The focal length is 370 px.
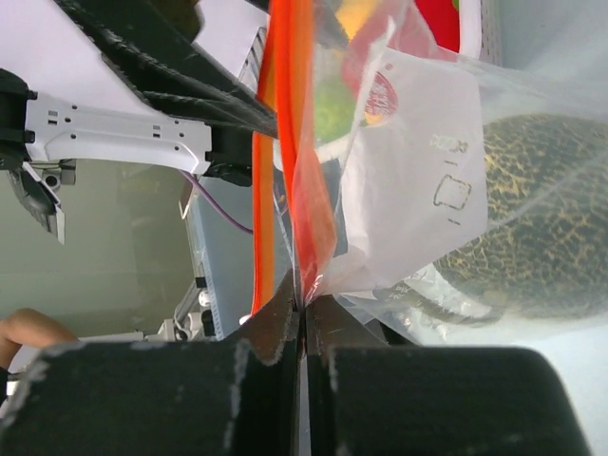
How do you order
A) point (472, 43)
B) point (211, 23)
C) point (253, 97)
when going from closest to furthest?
1. point (253, 97)
2. point (472, 43)
3. point (211, 23)

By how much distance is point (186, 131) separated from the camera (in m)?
0.47

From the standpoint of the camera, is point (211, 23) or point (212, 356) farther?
point (211, 23)

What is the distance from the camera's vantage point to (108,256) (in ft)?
4.50

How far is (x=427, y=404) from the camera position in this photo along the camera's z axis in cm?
3.2

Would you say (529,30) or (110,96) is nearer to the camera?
(529,30)

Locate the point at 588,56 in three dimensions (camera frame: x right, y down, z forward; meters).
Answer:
(0.202, -0.121, 0.271)

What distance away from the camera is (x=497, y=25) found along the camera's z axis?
31.5cm

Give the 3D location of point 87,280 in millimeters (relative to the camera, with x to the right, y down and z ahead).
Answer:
(-805, 204, 1370)

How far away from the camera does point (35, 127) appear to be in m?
0.39

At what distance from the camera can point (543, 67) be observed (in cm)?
29.4

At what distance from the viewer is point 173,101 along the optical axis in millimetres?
193

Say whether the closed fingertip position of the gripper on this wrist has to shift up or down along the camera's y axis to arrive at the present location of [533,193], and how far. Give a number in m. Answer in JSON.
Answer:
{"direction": "up", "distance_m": 0.032}

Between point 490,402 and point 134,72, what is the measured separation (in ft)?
0.60

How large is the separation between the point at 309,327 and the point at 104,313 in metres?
1.61

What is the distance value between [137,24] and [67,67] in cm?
65.8

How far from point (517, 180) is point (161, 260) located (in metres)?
1.49

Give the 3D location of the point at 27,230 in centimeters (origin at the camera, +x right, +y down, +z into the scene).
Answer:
(-89.3, 1.8, 119.3)

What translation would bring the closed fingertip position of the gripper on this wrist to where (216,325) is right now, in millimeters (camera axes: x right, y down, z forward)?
(-196, 198, 656)

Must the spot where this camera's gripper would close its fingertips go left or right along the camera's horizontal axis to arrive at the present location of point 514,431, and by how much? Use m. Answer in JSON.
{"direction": "right", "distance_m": 0.018}

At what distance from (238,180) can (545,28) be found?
1.221ft

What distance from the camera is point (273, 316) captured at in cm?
9.4

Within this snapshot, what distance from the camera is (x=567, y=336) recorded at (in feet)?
0.90

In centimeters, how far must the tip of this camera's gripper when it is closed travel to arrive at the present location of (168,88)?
11.1

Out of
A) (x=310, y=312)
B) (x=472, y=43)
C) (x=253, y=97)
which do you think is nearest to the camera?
(x=310, y=312)

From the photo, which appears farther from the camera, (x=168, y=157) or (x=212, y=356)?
(x=168, y=157)

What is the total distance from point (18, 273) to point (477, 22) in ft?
4.90
